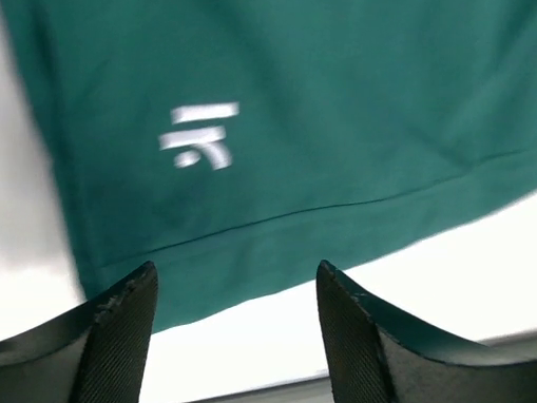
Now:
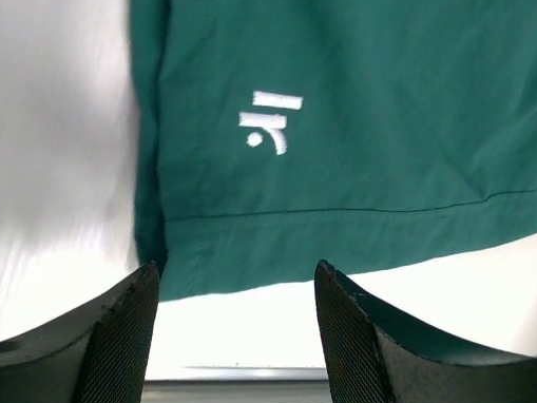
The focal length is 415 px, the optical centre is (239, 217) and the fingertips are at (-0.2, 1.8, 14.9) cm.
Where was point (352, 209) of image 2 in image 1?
[317, 208]
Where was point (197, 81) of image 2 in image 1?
[105, 112]
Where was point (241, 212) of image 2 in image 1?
[186, 239]
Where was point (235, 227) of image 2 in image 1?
[183, 256]
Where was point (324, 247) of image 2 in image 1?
[294, 253]
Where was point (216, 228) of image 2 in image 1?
[161, 261]
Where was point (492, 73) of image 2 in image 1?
[454, 33]
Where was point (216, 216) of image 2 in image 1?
[158, 250]
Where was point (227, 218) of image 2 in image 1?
[171, 249]
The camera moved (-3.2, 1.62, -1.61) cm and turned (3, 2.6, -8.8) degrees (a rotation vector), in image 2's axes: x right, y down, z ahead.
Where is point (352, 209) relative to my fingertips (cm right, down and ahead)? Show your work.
Same point in image 1: (317, 208)
Lens distortion: small
With the camera's turn undone = (317, 208) rotated by (-3, -2.6, 8.8) degrees = (297, 240)
Shift in x = 297 - 352 = -55 px
Pixels from centre = 297 - 239 = 58 px
Depth = (focal length * move right - pixels from centre * move ahead) / shift = (415 * (-3.2) - 58 * (-1.61)) / (-55) = (-1328 - (-93.38)) / (-55) = -1234.62 / (-55) = 22.4 cm
Right of the camera = (x - centre x) * depth / focal length = (352 - 239) * 22.4 / 415 = 6.1 cm
Down from the camera = (y - centre y) * depth / focal length = (209 - 217) * 22.4 / 415 = -0.4 cm
Offset = (right, down, depth) - fingertips = (6.1, -0.4, 22.4) - (-0.2, 1.8, 14.9) = (6.3, -2.2, 7.5) cm
Would the fingertips close on that exact spot? no
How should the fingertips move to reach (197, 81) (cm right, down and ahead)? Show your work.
Same point in image 1: (105, 112)
Lens distortion: small
With the camera's turn undone = (105, 112) rotated by (-3, -2.6, 8.8) degrees = (102, 113)
Shift in x = 102 - 197 = -95 px
Pixels from centre = 102 - 239 = -137 px
Depth = (focal length * move right - pixels from centre * move ahead) / shift = (415 * (-3.2) - (-137) * (-1.61)) / (-95) = (-1328 - 220.57) / (-95) = -1548.57 / (-95) = 16.3 cm
Right of the camera = (x - centre x) * depth / focal length = (197 - 239) * 16.3 / 415 = -1.6 cm
Down from the camera = (y - centre y) * depth / focal length = (81 - 217) * 16.3 / 415 = -5.3 cm
Offset = (right, down, depth) - fingertips = (-1.6, -5.3, 16.3) - (-0.2, 1.8, 14.9) = (-1.4, -7.1, 1.4) cm
Would the fingertips close on that exact spot? no
